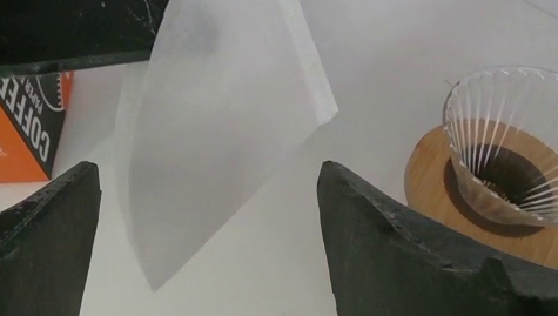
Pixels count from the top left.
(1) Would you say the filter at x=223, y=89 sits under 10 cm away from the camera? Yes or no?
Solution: no
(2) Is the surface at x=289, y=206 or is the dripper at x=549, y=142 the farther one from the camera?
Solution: the surface at x=289, y=206
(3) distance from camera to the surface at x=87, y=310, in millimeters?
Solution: ~382 mm
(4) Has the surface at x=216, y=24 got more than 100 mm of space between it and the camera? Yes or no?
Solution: yes
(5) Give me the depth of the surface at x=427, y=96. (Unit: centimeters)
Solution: ~52.8 cm
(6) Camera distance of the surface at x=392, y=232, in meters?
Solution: ~0.096 m
